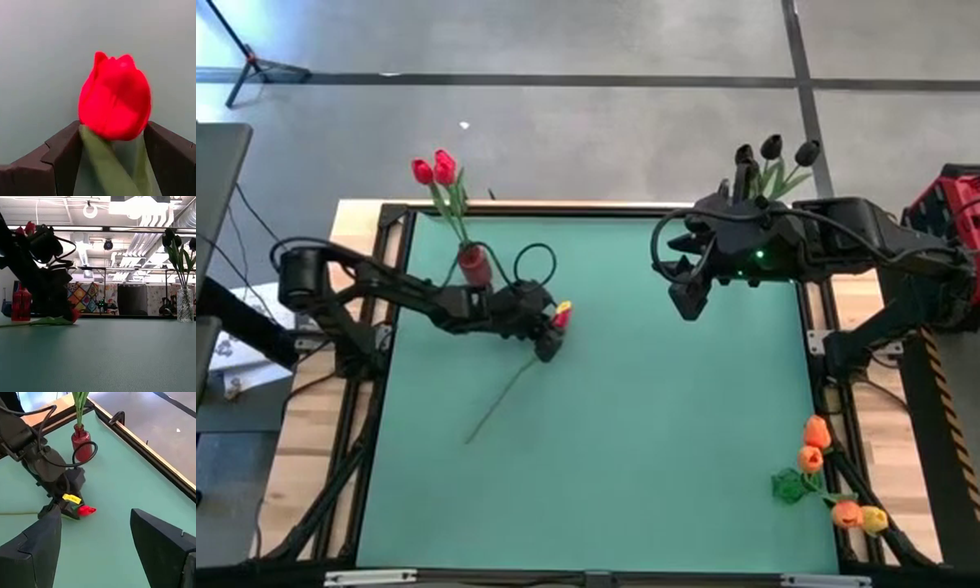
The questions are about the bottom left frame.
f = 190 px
Depth-wise, along the approach, the red tulip @ (87, 510) lies in front of the fingers by 13.8 in.
